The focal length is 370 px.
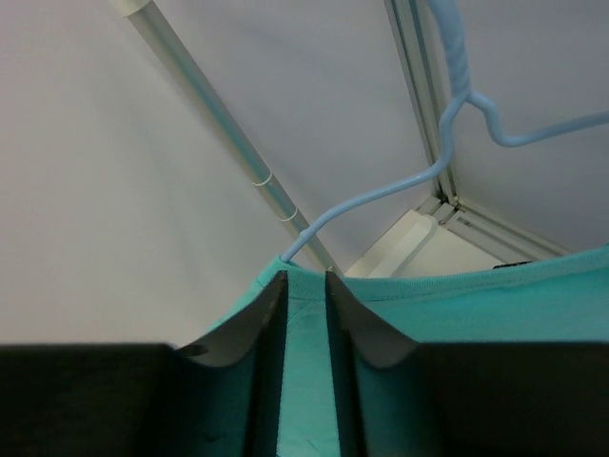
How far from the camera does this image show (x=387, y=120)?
523mm

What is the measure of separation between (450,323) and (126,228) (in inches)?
12.99

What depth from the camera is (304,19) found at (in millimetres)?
387

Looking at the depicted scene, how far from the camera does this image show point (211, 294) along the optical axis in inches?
19.22

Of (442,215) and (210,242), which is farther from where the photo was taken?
(442,215)

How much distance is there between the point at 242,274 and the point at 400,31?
1.194ft

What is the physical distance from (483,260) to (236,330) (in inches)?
20.92

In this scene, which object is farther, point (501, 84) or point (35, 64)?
point (501, 84)

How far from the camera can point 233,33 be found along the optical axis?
1.165 ft

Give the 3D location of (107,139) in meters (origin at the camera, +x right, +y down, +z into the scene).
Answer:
(-0.182, -0.084, 0.335)

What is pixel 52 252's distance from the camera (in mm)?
353

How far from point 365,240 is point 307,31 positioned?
1.098 ft

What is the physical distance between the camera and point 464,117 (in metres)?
0.51

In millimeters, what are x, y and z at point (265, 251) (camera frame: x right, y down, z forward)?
(-58, 26, 509)

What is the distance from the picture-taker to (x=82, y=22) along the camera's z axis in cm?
28.8

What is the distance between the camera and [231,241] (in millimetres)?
467

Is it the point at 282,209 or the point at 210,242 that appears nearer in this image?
the point at 282,209
